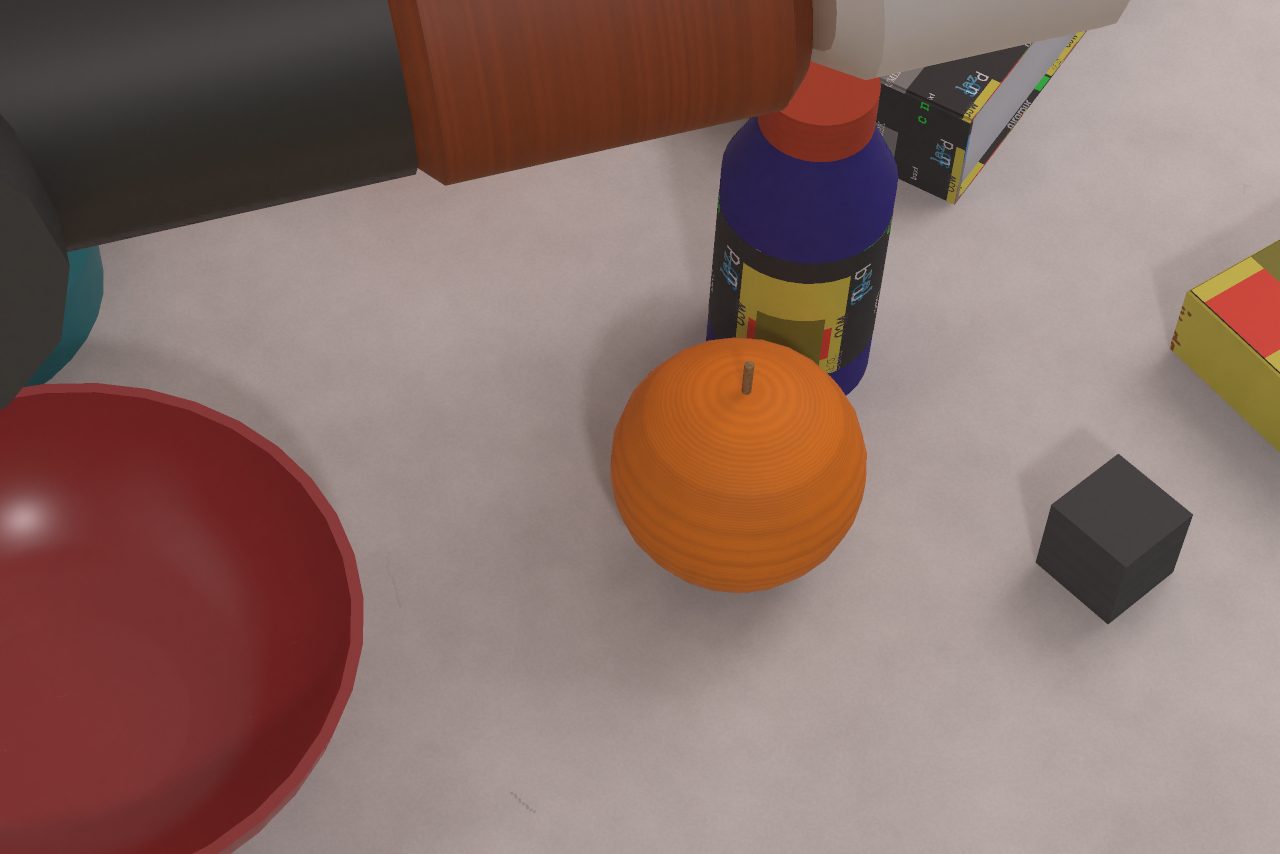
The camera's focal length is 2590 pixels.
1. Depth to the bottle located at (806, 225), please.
658 mm
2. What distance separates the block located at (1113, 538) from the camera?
661 mm
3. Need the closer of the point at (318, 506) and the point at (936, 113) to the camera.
the point at (318, 506)
